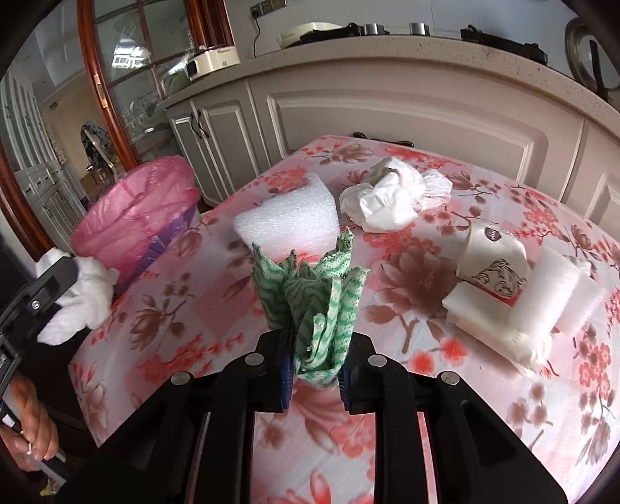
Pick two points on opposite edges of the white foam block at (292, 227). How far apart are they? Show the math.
True size ~ 6.1 cm
Opposite edges: (274, 196), (308, 255)
Size in pixels = sqrt((308 - 274)**2 + (255 - 196)**2) = 68 px
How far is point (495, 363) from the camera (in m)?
0.123
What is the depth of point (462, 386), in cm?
5.9
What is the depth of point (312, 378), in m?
0.078
